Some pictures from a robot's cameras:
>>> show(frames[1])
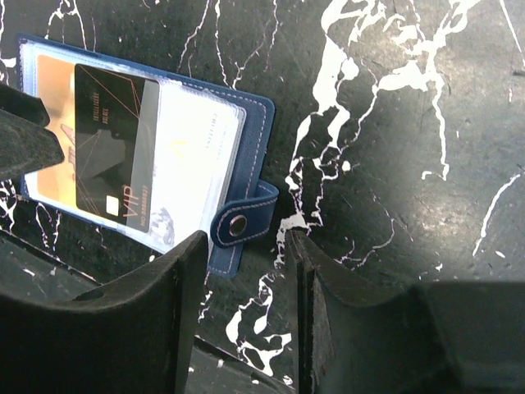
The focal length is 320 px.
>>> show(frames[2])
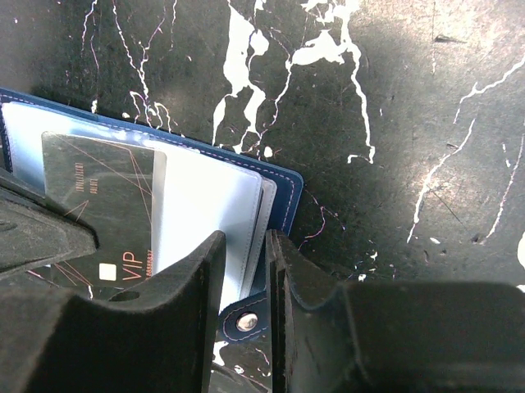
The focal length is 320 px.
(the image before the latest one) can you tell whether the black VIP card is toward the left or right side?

Left

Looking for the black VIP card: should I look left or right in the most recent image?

Left

